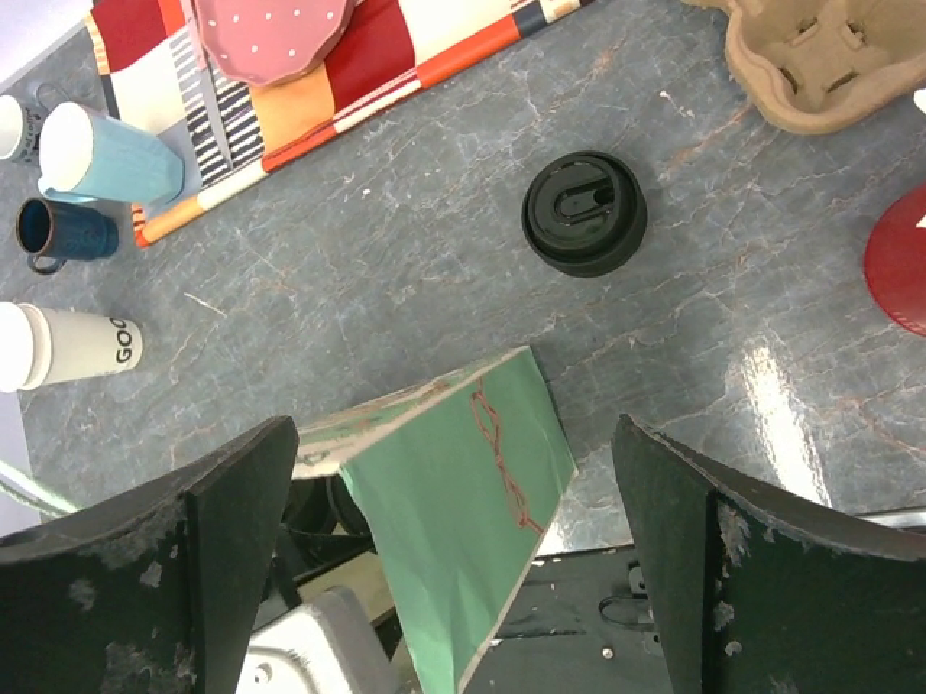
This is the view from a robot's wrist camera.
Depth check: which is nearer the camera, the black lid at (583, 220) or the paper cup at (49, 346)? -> The black lid.
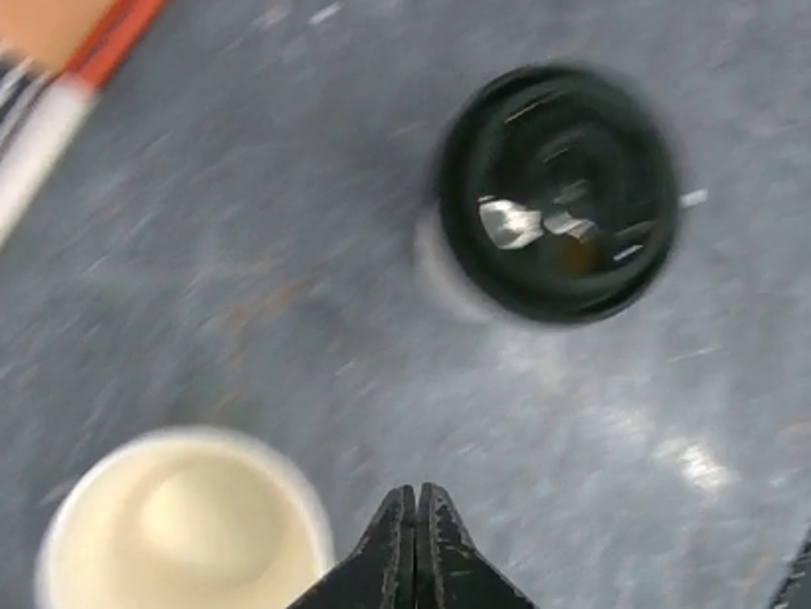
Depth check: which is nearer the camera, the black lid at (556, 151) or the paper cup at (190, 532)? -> The black lid.
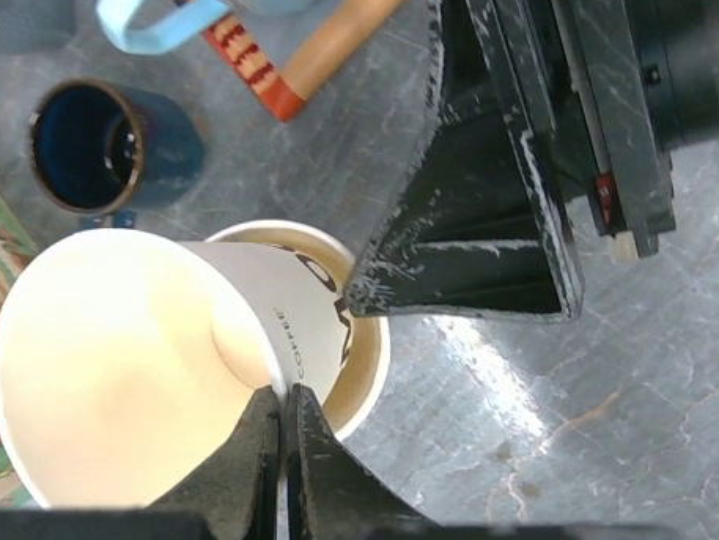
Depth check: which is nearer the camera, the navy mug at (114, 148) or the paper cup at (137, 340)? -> The paper cup.
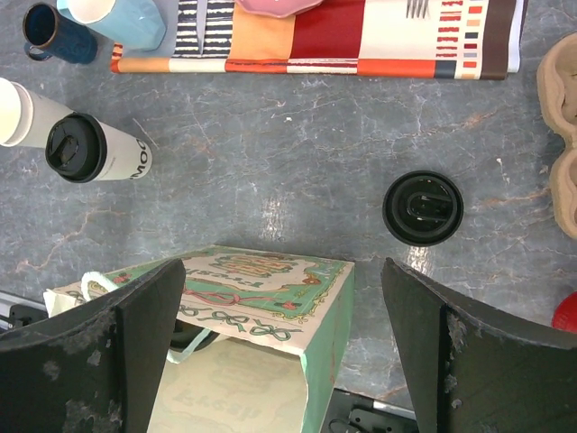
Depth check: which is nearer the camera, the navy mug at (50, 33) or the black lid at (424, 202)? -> The black lid.
